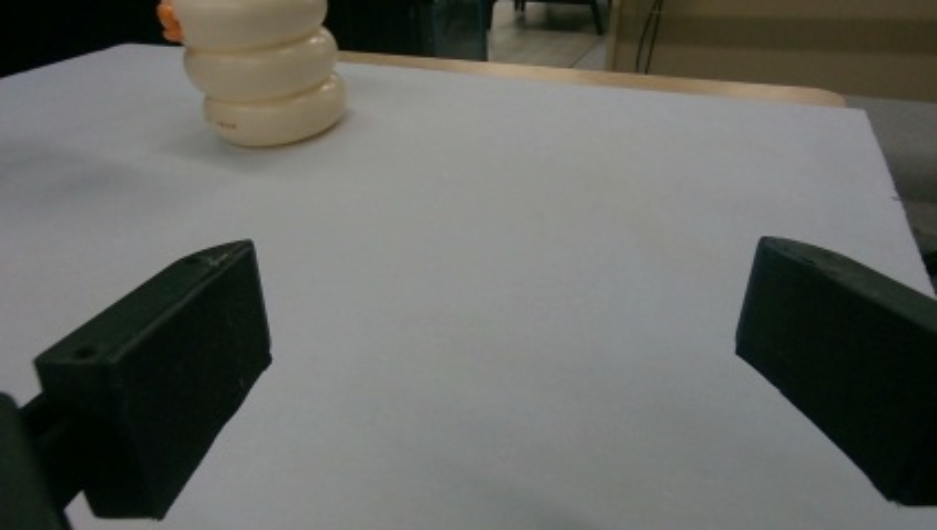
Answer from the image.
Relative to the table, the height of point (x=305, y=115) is 1.9 centimetres.
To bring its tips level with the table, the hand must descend 6.3 centimetres.
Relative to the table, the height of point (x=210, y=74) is 5.2 centimetres.
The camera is 13.9 centimetres above the table.
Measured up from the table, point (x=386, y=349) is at 0.0 centimetres.
